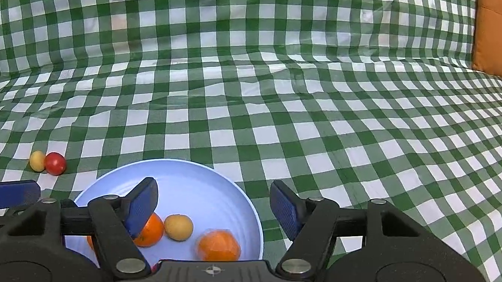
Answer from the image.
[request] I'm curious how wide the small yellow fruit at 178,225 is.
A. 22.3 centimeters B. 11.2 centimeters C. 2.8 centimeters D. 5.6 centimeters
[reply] C
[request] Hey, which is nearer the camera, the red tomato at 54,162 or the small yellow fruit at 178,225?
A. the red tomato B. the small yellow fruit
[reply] B
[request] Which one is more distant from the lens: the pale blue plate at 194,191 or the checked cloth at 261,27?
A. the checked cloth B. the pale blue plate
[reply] A
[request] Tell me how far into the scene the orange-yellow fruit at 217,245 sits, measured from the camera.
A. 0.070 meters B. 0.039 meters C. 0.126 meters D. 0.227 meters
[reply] D
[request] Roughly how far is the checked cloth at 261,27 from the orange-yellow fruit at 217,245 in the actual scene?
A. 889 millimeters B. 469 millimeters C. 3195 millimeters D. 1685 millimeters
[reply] B
